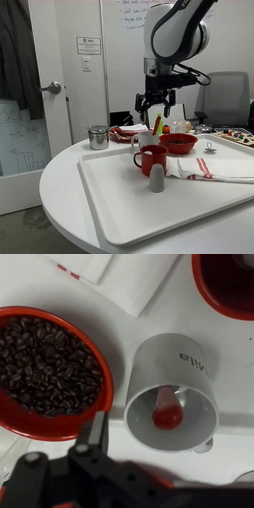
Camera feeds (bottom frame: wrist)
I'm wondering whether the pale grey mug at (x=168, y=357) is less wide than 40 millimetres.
No.
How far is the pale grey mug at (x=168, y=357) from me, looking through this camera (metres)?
The camera is 0.251 metres from the pale grey mug at (x=168, y=357).
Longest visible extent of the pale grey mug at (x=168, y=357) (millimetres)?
120 millimetres, roughly.
